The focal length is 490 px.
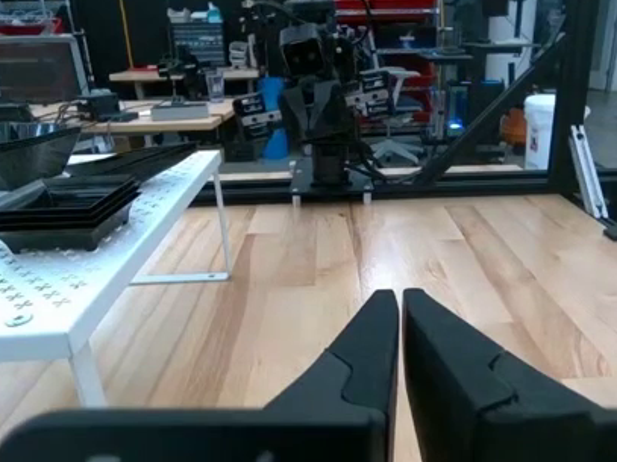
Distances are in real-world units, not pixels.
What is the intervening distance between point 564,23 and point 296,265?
51.9 centimetres

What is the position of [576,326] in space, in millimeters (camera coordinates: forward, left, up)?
(402, -232, -83)

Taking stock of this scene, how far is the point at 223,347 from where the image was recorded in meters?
0.42

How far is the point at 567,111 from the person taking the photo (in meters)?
0.69

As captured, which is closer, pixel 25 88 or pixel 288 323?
pixel 288 323

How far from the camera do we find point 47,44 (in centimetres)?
269.8

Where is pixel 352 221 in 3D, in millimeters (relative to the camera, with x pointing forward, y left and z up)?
(666, -61, 12)

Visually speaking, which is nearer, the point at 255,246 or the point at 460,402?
the point at 460,402

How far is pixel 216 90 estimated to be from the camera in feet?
7.84

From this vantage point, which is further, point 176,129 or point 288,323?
point 176,129

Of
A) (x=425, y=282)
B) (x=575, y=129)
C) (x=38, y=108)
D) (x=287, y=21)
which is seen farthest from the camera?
(x=38, y=108)

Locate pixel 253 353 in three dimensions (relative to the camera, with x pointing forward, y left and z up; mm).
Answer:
(406, 43, -100)

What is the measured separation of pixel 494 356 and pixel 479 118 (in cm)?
72.6

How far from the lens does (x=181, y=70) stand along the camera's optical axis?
239.5 centimetres

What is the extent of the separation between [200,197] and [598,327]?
57.3cm

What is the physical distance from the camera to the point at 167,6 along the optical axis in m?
4.04

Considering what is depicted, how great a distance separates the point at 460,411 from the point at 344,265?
482 mm

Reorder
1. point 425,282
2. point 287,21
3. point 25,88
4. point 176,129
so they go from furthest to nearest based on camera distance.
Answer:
point 25,88, point 176,129, point 287,21, point 425,282

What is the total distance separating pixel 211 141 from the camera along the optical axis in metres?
2.06

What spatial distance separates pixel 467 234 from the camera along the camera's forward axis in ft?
1.99

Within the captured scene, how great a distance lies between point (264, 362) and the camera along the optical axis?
1.285ft

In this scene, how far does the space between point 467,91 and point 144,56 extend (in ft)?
8.61

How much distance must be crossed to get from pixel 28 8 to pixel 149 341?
4270 mm
